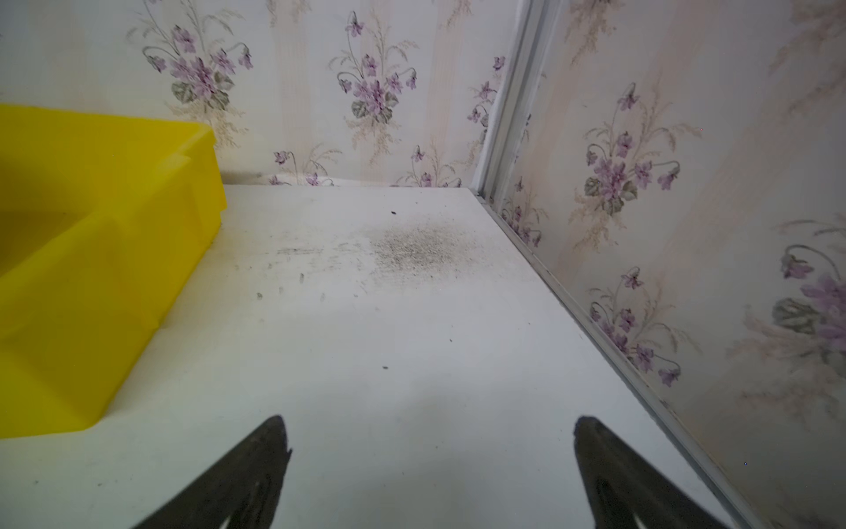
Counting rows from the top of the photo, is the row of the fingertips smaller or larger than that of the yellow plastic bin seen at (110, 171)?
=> Larger.
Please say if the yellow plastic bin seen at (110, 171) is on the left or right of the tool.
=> Left.
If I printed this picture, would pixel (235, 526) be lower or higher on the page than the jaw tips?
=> Lower.
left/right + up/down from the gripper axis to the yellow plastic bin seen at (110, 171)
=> 30.1 cm to the left, 3.3 cm up.
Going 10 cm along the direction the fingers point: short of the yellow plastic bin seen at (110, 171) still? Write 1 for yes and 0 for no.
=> 1
